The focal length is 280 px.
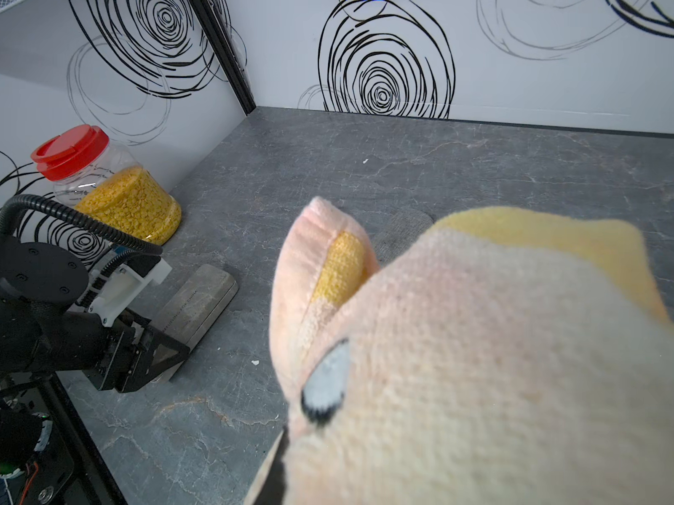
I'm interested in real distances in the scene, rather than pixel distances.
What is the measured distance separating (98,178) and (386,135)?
519 millimetres

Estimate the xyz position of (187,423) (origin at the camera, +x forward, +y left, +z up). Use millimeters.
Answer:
(345, 187, -198)

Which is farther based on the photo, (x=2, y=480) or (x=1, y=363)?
(x=2, y=480)

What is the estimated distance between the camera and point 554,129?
47.3 cm

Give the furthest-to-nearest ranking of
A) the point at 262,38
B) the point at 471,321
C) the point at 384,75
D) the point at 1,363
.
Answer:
the point at 262,38, the point at 384,75, the point at 1,363, the point at 471,321

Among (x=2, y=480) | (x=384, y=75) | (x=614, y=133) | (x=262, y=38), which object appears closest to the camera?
(x=2, y=480)

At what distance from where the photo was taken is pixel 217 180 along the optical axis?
64.3 centimetres

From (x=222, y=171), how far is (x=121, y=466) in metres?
0.532

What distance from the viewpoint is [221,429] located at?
13.06 inches

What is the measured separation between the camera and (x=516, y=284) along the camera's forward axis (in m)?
0.056

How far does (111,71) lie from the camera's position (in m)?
0.574

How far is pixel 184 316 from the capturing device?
396 mm

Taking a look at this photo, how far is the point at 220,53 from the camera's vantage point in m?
0.735

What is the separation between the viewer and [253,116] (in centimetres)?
77.8

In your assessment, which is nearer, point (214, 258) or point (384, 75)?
point (214, 258)

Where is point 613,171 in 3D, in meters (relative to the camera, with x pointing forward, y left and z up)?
(0.394, -0.371, 0.102)

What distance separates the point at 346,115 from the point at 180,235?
0.442m

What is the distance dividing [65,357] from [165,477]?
16.8cm

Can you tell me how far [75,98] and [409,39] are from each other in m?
0.657

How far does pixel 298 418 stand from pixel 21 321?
277mm

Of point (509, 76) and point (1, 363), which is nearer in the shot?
point (1, 363)

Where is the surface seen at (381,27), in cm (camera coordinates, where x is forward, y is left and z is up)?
(53.2, -8.2, 39.4)

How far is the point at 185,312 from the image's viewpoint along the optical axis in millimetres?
399
